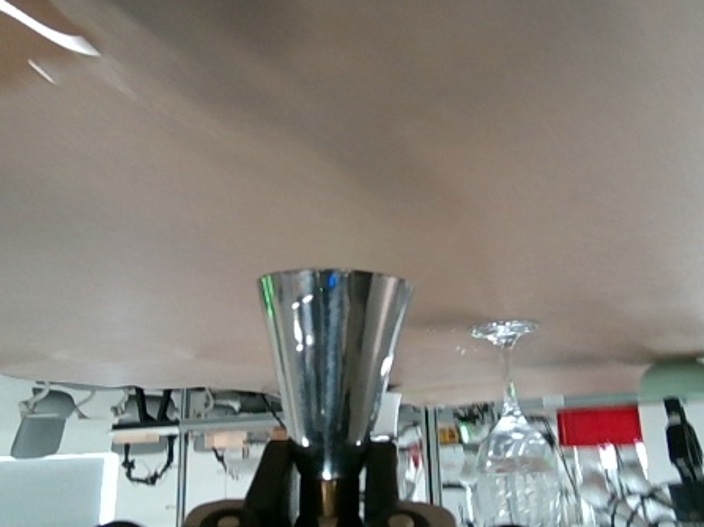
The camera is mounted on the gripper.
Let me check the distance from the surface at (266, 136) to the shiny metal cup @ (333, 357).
10.9 cm
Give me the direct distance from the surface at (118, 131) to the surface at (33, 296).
26.1 cm
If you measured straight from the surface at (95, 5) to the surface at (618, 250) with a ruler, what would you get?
31.6 cm
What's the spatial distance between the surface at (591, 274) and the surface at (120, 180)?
31.2 cm
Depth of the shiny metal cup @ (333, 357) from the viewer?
13.8 cm
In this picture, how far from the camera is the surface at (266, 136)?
22.0 cm
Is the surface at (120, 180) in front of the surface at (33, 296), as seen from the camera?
yes
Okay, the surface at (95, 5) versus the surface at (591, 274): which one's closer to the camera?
the surface at (95, 5)
